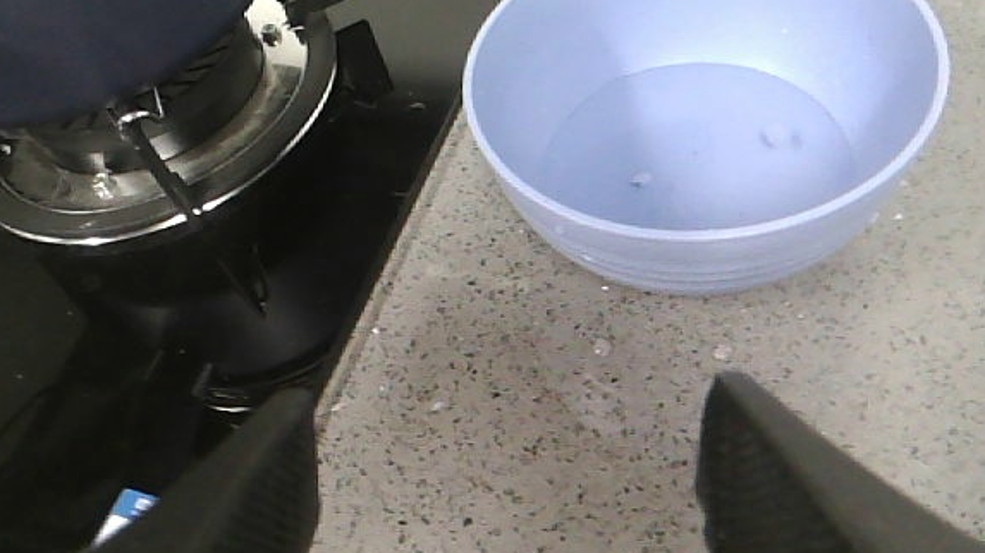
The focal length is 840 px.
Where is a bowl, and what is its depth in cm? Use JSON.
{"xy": [702, 98], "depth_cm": 33.6}
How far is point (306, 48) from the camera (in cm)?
39.7
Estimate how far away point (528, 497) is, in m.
0.260
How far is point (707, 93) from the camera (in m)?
0.336
